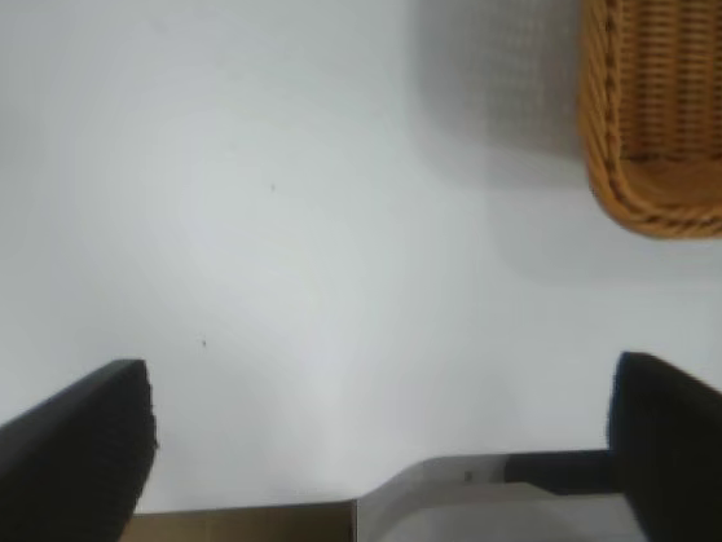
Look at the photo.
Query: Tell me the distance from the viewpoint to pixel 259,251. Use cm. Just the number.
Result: 37
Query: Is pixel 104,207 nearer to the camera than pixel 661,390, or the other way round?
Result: pixel 661,390
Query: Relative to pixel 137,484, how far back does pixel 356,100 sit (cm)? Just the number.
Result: 24
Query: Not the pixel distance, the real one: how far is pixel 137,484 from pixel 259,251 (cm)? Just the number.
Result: 25
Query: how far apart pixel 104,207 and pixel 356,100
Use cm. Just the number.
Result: 14
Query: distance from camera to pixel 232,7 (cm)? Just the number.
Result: 35
